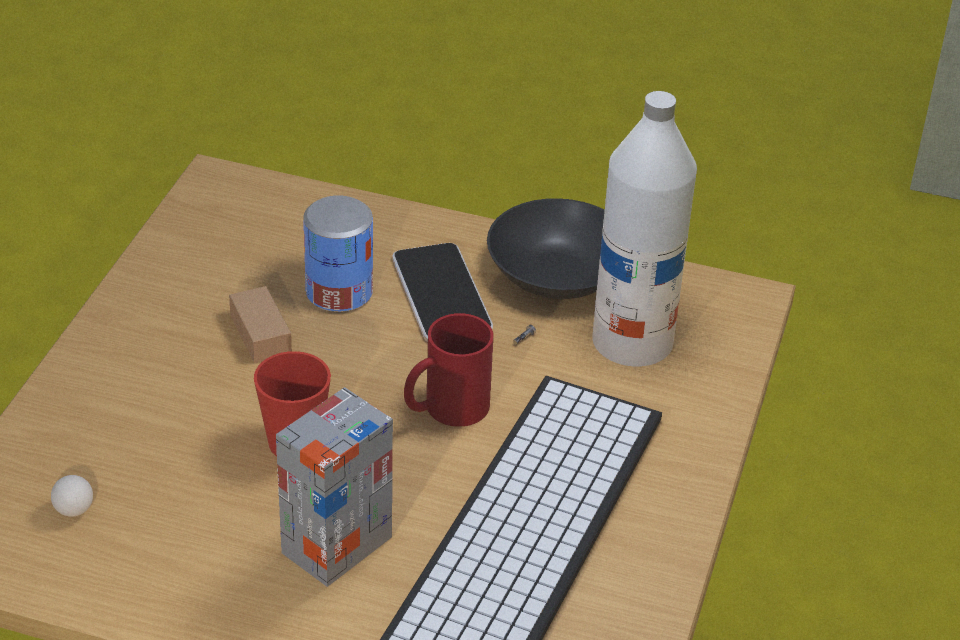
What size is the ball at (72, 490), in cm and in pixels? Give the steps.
Physical size ≈ 3.9 cm
Edges: (72, 475), (72, 516)
Apparent size = 516 - 475 = 41 px
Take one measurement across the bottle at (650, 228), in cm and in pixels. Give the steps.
Physical size ≈ 8.7 cm
Edges: (603, 224), (688, 232)
Apparent size = sqrt((688 - 603)^2 + (232 - 224)^2) = 85 px
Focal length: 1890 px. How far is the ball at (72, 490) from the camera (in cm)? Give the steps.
Depth = focal length * physical size / apparent size = 1890 * 3.9 / 41 = 179.8 cm
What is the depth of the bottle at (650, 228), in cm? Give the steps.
Depth = focal length * physical size / apparent size = 1890 * 8.7 / 85 = 193.4 cm
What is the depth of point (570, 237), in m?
2.164
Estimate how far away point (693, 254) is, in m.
3.616
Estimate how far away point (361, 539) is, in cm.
177.4
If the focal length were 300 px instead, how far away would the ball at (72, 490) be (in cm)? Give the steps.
Depth = focal length * physical size / apparent size = 300 * 3.9 / 41 = 28.5 cm
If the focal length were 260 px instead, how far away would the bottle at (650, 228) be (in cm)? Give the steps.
Depth = focal length * physical size / apparent size = 260 * 8.7 / 85 = 26.6 cm
